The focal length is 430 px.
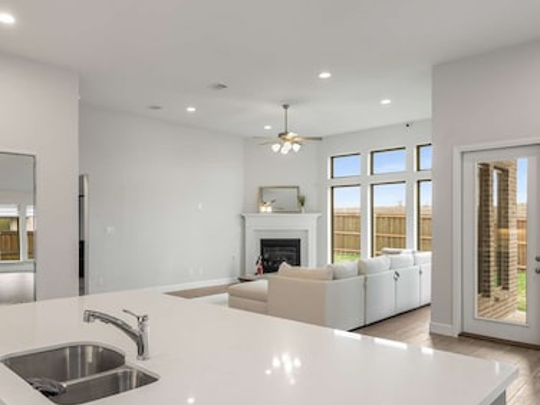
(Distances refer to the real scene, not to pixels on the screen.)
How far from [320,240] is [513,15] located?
6.05 meters

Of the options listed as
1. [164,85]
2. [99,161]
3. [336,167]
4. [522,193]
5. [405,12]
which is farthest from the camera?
[336,167]

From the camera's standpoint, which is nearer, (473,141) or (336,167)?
(473,141)

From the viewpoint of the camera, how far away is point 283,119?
26.4 feet

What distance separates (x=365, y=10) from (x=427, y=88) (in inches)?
106

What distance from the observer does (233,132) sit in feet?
30.0

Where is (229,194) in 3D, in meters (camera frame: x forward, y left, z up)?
(9.22, 0.91, 0.16)

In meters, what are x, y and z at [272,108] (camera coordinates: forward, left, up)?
(7.23, -0.01, 1.54)

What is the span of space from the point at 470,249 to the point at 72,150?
475cm

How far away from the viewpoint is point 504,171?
195 inches

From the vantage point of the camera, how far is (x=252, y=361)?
1.46 meters

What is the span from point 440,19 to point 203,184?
5511 mm

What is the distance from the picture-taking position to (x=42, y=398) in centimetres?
111

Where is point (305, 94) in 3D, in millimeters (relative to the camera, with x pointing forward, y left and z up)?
(6464, -484, 1572)

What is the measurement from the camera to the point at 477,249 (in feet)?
16.6

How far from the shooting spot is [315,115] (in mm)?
7765

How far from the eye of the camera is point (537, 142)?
4.69m

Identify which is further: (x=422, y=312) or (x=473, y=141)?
(x=422, y=312)

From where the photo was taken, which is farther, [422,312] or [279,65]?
[422,312]

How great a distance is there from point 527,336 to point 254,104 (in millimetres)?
4713

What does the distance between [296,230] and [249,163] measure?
5.95 ft

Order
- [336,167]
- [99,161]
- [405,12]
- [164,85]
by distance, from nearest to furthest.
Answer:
[405,12]
[164,85]
[99,161]
[336,167]

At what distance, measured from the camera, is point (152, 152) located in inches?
304
